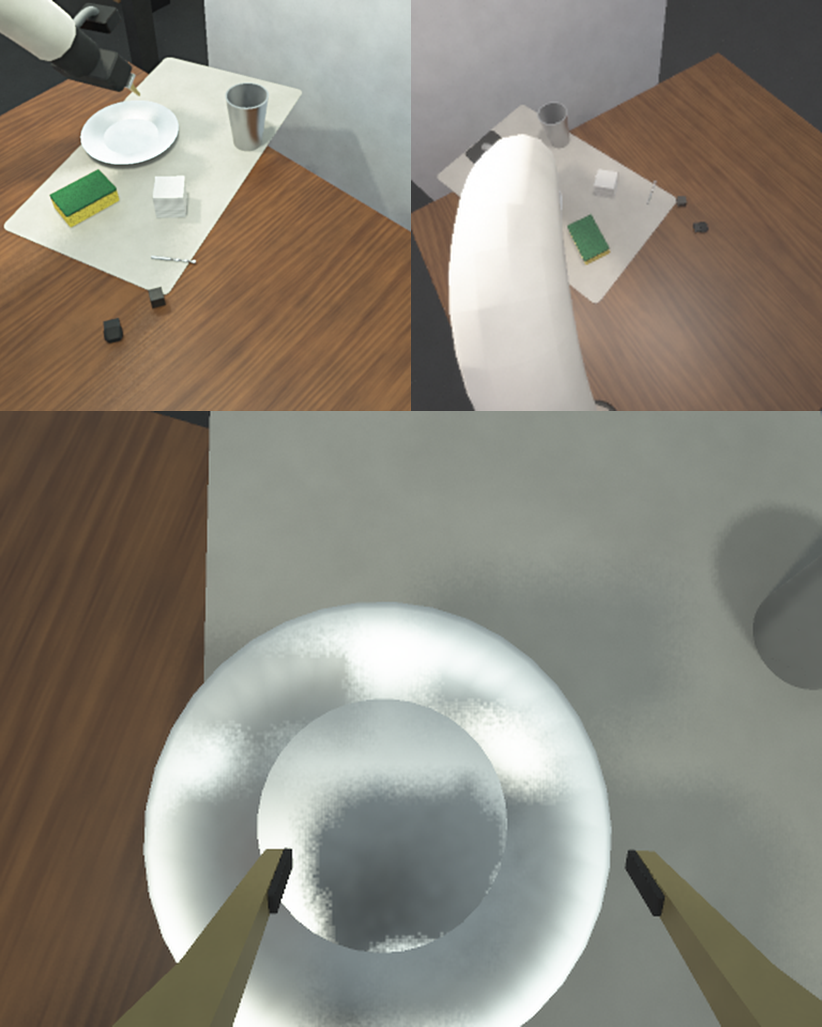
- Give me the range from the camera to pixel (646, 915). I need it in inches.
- Around 9.1 inches.
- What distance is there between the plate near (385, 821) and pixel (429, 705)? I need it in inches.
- Around 2.1 inches.
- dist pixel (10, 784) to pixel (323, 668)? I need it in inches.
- Around 5.3 inches.
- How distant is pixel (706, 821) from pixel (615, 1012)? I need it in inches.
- Around 3.6 inches.
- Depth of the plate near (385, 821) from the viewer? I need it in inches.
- Around 8.9 inches.
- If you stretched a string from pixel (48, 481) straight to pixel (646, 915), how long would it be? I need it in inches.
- Around 13.0 inches.
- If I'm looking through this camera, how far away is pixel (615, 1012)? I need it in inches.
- Around 8.8 inches.
